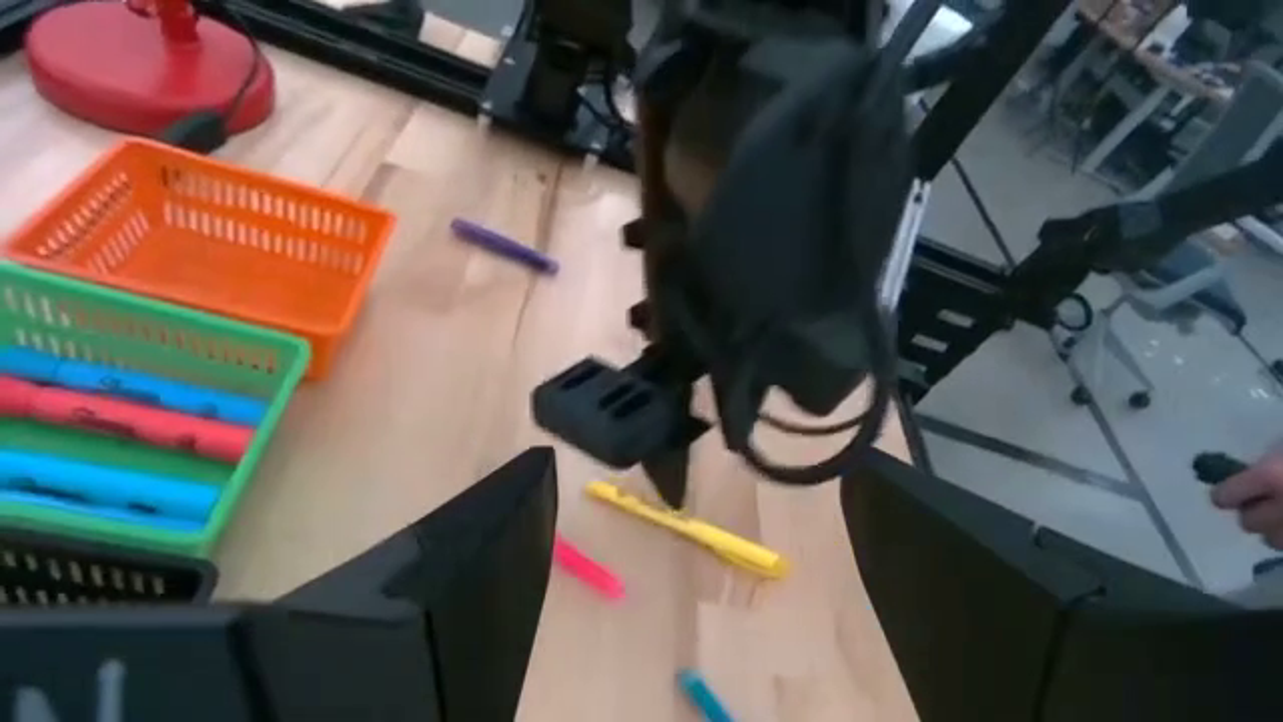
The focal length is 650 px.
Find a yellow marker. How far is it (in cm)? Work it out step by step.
Location: (688, 526)
Edge pixels: (590, 484), (784, 571)
Size in the image = sqrt((784 - 590)^2 + (571 - 484)^2) = 213 px
Physical size: about 13.3 cm
Depth = focal length * physical size / size in the image = 650 * 13.3 / 213 = 40.6 cm
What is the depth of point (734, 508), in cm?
43.2
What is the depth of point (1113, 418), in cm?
234.7
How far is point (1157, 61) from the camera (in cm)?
393.0
